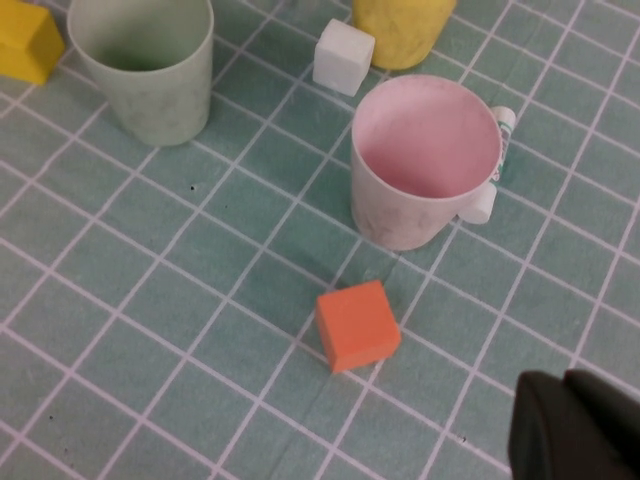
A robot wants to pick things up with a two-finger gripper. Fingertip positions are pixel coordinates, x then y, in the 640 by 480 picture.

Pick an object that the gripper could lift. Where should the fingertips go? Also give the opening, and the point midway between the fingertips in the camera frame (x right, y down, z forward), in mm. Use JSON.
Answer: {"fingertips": [[341, 133], [488, 196]], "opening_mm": 90, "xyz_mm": [58, -48, 343]}

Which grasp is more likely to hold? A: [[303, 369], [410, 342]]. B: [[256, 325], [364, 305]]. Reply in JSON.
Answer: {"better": "A", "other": "finger_hits_object"}

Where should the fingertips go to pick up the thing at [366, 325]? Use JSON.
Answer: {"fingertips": [[302, 348], [397, 320]]}

